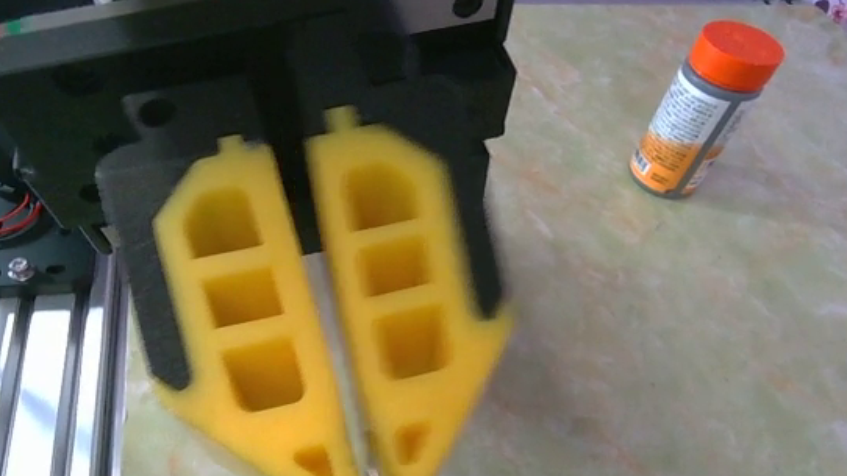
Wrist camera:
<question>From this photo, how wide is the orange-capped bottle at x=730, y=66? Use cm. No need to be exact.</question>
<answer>5</answer>
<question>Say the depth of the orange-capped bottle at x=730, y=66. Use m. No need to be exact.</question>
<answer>0.37</answer>
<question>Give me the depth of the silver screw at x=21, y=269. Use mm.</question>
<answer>339</answer>
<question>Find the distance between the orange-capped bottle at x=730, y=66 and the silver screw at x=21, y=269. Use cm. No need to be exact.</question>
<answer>43</answer>
